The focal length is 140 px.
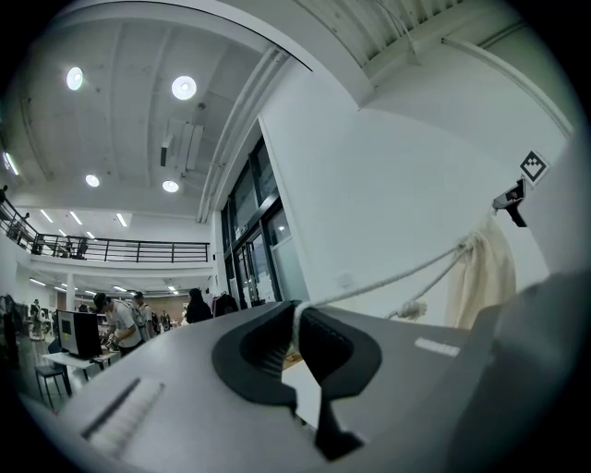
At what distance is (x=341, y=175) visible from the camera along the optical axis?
3.454 feet

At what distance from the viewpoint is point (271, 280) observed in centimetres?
217.0

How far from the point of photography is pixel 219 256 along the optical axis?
4455mm

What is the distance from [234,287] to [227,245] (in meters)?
1.452

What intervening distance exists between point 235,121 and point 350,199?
3478 millimetres

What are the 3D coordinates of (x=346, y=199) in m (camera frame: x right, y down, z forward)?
(0.419, -0.245, 1.011)

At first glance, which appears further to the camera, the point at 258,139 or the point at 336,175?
the point at 258,139

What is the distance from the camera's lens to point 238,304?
3.437 meters

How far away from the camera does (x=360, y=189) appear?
0.927 m

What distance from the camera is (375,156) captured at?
0.836 m

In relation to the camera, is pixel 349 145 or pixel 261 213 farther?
pixel 261 213

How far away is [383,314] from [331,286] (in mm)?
439

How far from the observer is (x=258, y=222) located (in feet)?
8.679

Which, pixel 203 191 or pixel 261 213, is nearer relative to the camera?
pixel 261 213

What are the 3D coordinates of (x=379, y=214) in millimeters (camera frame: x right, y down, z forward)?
(570, -107, 822)

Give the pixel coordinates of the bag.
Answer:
(482, 272)

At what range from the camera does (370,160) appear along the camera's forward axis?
0.864 meters

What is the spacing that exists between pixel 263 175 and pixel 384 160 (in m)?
2.576
